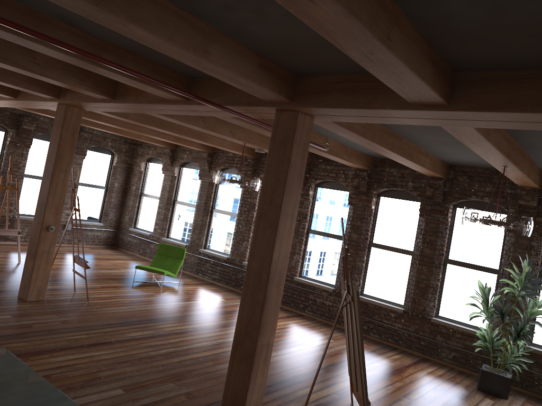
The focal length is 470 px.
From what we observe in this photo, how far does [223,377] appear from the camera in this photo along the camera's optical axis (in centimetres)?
561

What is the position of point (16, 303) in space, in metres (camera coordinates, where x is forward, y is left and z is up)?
(6.94, 3.76, -1.81)

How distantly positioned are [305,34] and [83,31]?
2189 millimetres

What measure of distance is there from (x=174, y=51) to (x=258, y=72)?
83 centimetres

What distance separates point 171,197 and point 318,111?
29.5ft

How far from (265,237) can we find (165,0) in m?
2.35

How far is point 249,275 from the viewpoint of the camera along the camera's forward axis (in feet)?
15.2

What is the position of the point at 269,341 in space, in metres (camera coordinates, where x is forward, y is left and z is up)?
(4.61, 0.02, -1.58)

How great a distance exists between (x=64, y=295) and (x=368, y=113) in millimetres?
6197

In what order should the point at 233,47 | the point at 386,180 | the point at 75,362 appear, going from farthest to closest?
the point at 386,180
the point at 75,362
the point at 233,47

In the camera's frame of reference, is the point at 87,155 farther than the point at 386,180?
Yes

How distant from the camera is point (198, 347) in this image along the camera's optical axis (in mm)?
6508

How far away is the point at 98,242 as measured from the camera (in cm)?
1343

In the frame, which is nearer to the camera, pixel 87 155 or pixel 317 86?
pixel 317 86

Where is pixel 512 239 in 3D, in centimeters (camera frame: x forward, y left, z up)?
(759, -391, -95)

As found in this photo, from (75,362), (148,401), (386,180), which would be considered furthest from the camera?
(386,180)

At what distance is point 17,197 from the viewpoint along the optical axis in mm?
9784

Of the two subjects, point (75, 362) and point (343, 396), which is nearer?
point (75, 362)

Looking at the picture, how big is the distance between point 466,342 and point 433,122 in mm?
5227

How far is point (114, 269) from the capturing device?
10.8 metres

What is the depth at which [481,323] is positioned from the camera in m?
7.82

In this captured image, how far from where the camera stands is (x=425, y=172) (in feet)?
25.9

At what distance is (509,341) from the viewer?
740 centimetres
